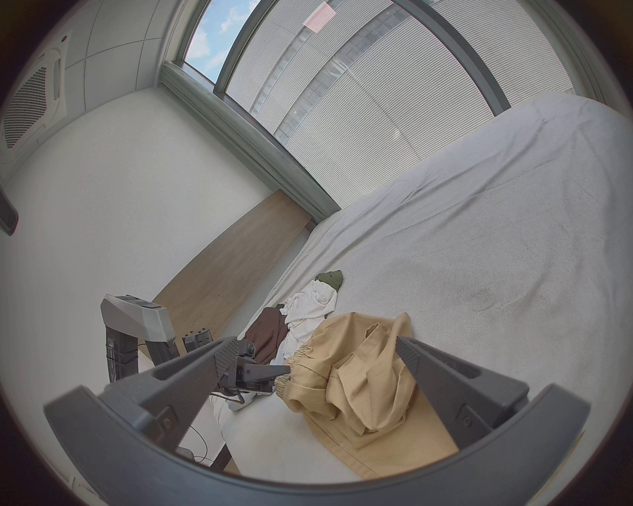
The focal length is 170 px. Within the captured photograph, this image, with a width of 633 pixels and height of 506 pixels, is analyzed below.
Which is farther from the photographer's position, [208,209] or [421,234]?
[208,209]

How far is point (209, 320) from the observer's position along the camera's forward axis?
2.613 ft

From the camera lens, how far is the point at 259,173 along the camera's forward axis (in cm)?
138.8

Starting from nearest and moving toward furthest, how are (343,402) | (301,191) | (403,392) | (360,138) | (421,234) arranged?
(403,392)
(343,402)
(421,234)
(360,138)
(301,191)

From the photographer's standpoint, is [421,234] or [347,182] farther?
[347,182]

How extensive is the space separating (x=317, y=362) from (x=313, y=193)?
49.87 inches

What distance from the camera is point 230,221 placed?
1.14 metres

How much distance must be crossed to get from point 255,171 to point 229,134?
0.40 metres

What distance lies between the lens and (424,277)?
0.31m

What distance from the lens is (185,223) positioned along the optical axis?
0.92m

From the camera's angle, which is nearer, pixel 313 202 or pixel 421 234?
pixel 421 234

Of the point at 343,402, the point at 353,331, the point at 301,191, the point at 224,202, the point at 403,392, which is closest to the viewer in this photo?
the point at 403,392

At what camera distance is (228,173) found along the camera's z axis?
124.6cm

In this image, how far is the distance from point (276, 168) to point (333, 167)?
45.0cm

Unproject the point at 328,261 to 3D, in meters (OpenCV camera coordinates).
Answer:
(0.054, 0.032, 0.719)

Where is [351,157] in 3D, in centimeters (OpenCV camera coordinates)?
(26.2, -69.4, 112.5)

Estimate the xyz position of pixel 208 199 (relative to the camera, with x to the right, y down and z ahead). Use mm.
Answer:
(-767, -387, 1071)

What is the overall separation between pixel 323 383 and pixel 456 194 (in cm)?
55.4

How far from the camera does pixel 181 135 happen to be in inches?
40.70

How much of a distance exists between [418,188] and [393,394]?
686 mm

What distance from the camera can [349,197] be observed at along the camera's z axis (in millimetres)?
1330

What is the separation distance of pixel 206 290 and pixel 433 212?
1.08m

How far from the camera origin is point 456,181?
422 millimetres
